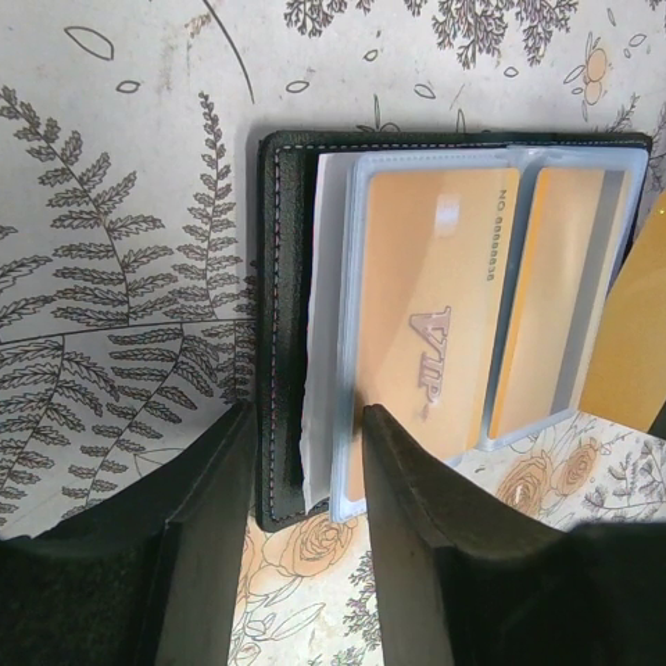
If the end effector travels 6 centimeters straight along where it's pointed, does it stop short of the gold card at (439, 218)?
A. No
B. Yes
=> A
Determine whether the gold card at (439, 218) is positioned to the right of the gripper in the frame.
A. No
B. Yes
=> B
